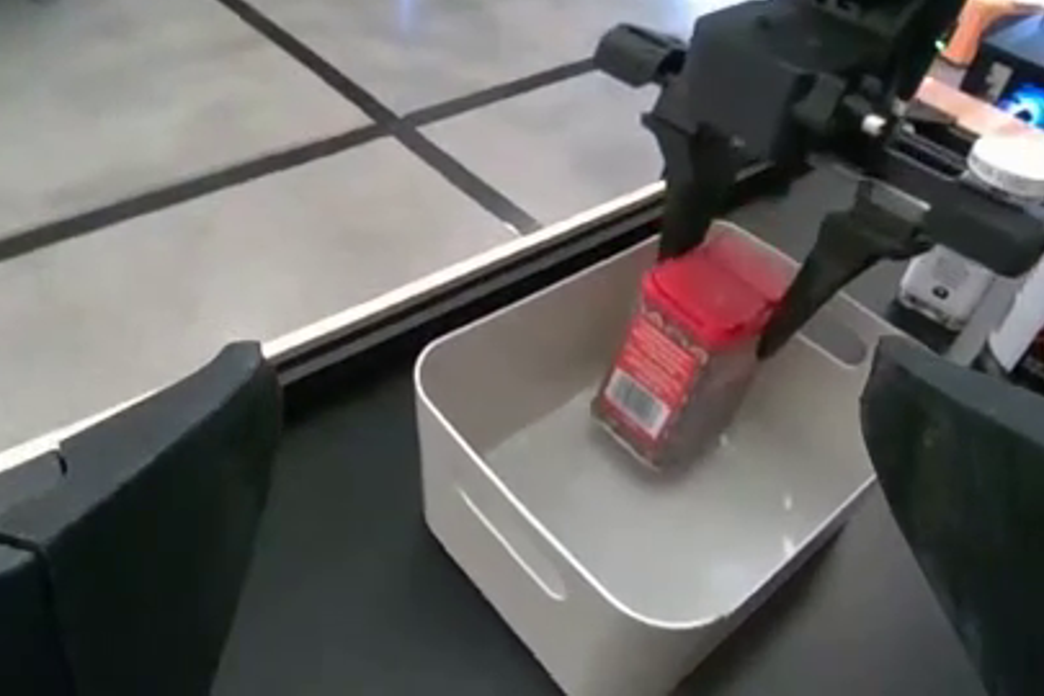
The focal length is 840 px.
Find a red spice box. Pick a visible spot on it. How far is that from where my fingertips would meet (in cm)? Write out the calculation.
Where the fingertips would meet: pixel (572, 385), depth ≈ 11.0 cm
Red spice box: pixel (684, 362), depth ≈ 33.4 cm
Ahead = object depth − fingertip depth = 33.4 − 11.0 = 22.4 cm
Right of the fingertips ≈ 6.6 cm
Down from the fingertips ≈ 3.0 cm
Distance = √(ahead² + right² + down²) = √(22.4² + 6.6² + 3.0²) = 23.5 cm
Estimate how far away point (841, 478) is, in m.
0.38
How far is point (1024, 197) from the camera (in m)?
0.44
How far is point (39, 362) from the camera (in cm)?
158.6
